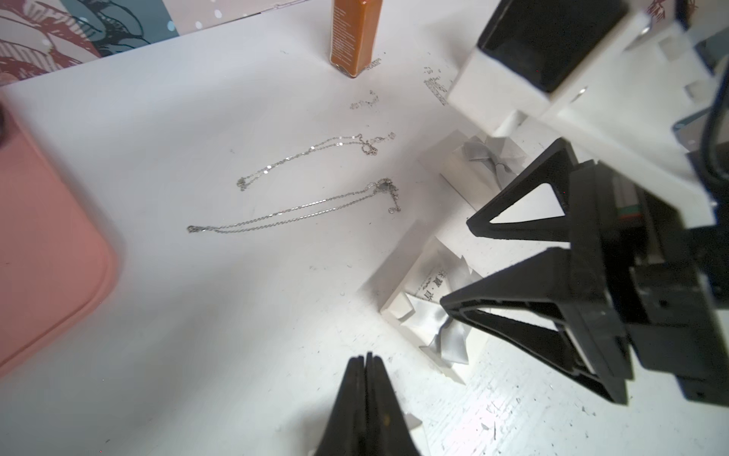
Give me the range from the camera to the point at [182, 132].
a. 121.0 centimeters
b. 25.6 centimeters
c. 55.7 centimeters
b
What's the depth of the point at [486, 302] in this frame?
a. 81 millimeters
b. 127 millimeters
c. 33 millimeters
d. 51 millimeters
b
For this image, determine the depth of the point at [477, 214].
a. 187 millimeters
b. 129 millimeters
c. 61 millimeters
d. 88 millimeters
a
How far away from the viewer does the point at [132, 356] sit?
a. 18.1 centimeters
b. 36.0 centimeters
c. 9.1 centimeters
a
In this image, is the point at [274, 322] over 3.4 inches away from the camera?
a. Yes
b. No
a
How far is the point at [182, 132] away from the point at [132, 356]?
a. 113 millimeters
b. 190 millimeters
b
